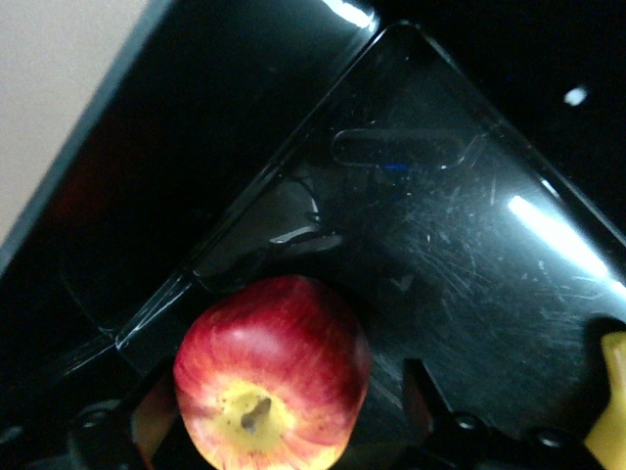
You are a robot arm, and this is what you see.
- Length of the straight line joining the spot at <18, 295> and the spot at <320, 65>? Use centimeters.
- ~12.1cm.
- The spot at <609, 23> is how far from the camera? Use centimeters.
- ~8.0cm.
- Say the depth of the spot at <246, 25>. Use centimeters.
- ~8.3cm.
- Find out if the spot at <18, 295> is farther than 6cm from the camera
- Yep.
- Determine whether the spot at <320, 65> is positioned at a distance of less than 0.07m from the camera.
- Nope.
